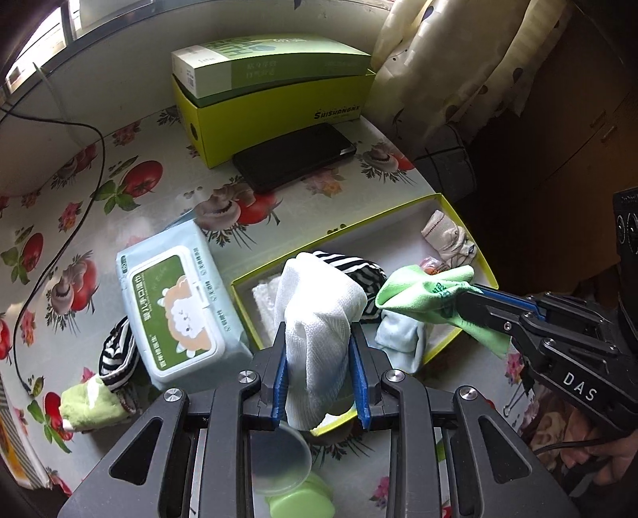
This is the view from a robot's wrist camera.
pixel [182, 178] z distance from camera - 27 cm.
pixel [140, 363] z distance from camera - 19 cm.
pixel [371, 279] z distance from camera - 23 cm.
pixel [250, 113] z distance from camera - 24 cm.
